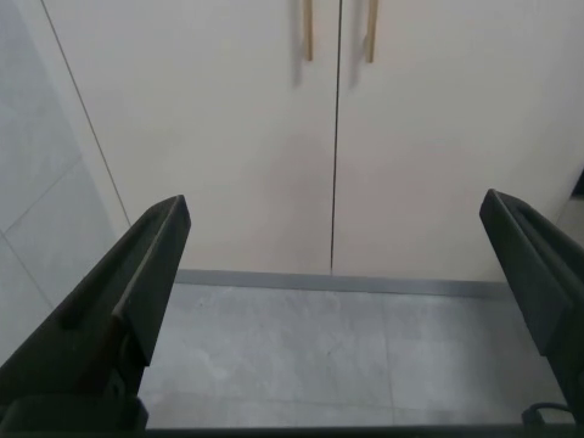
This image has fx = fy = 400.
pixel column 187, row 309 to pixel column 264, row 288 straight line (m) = 0.188
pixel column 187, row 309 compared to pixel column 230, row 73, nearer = pixel column 230, row 73
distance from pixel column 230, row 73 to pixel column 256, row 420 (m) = 0.623
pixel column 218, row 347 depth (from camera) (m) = 0.888
